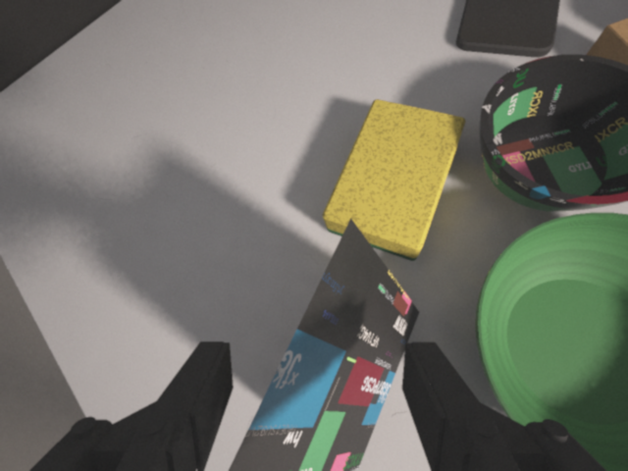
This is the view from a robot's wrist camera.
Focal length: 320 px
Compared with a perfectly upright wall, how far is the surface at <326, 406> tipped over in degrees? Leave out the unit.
19
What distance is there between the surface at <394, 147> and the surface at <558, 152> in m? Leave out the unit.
0.111
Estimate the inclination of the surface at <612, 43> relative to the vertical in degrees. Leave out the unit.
0
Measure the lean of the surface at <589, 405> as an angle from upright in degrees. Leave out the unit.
90
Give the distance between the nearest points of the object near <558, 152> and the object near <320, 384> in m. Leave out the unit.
0.088
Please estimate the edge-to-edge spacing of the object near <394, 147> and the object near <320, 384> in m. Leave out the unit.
0.027
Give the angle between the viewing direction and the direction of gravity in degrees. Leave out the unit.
22
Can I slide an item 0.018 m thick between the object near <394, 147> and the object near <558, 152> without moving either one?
No.
